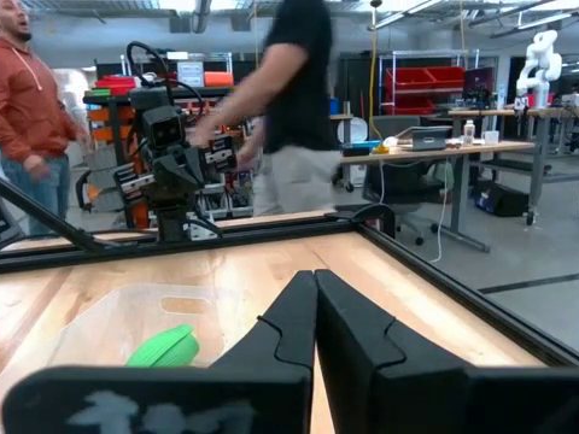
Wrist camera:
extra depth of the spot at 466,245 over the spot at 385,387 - 114.6 in.
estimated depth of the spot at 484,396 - 1.4 in.
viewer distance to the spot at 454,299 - 20.1 in.
